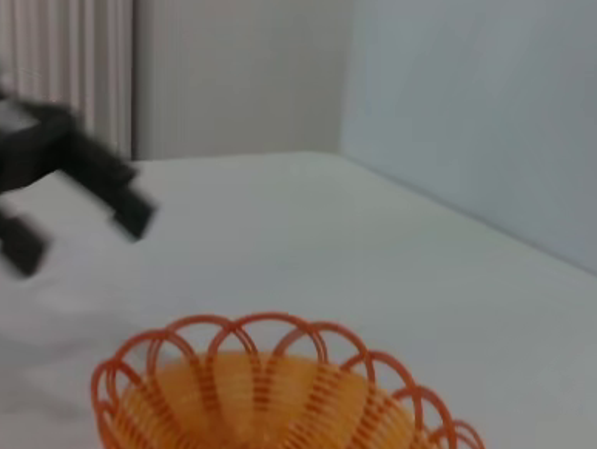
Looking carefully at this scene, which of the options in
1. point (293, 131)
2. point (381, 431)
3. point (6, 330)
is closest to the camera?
point (381, 431)

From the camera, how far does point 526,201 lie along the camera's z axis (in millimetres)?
763

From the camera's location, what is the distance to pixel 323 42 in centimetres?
131.7

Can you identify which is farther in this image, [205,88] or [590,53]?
[205,88]

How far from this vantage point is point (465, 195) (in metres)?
0.828

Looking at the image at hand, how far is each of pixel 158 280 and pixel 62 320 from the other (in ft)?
0.276

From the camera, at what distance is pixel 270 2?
143.0 cm

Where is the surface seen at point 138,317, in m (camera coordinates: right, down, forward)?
(-0.097, 0.056, 0.568)

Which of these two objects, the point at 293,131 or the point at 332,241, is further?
the point at 293,131

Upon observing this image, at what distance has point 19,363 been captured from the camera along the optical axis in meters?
0.505

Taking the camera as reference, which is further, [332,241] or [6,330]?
[332,241]

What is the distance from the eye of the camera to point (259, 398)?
436mm

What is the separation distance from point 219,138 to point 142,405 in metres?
1.288

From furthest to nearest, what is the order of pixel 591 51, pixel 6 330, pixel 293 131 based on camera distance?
pixel 293 131, pixel 591 51, pixel 6 330

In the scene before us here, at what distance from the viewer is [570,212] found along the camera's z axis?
724mm

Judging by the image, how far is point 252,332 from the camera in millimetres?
559

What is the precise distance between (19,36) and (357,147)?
1.131m

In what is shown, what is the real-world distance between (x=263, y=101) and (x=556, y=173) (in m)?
0.831

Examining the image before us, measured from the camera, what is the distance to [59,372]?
0.498 metres

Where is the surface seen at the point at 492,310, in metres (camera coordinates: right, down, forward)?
(0.130, 0.058, 0.627)

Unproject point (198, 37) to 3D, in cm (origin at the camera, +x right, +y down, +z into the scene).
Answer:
(-18.3, -34.1, 169.7)

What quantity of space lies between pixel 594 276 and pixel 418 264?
13.3 cm

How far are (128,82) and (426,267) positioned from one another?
56.88 inches
